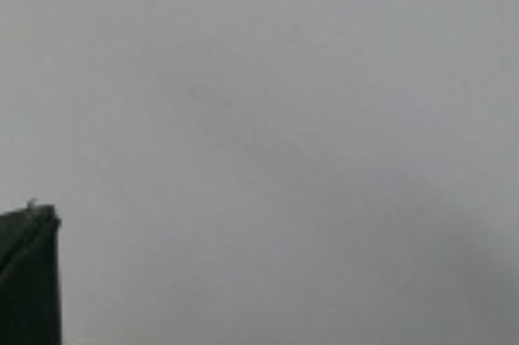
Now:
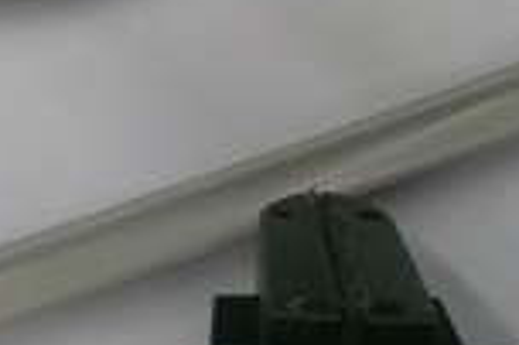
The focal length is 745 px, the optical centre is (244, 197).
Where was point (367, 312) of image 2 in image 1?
on the gripper
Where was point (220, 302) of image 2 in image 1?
on the gripper
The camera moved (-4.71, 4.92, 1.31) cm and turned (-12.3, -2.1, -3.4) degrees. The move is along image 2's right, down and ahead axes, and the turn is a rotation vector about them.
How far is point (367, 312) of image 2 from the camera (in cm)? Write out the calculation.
In image 1: it moves with the camera, so can't triangulate
Depth ≈ 7.2 cm
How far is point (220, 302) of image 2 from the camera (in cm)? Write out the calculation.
In image 1: it moves with the camera, so can't triangulate
Depth ≈ 8.5 cm
